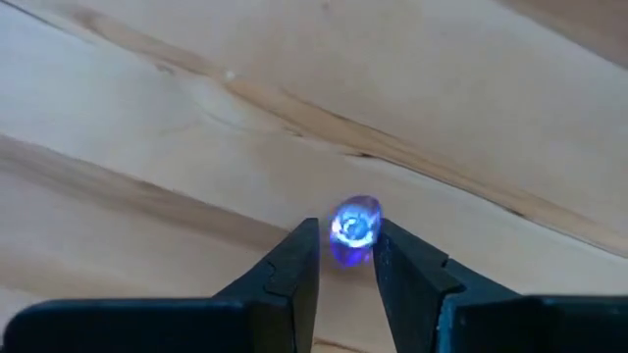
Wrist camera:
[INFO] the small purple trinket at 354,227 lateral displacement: 1 mm to the right.
